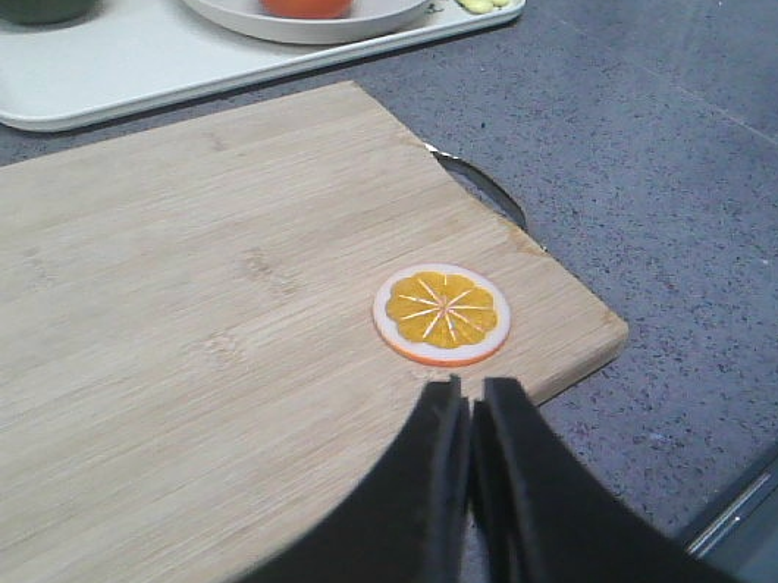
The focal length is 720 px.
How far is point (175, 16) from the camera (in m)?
0.504
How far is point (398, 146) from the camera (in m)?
0.394
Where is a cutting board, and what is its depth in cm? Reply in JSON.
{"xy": [193, 335], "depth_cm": 28.7}
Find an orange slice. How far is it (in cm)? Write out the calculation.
Pixel: (442, 314)
Edges: (373, 314), (510, 314)
Span in the image = 510 - 373 = 137 px
True span ≈ 5.7 cm
Distance = focal length * true span / span in the image = 720 * 5.7 / 137 = 30.0 cm
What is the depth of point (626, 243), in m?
0.375
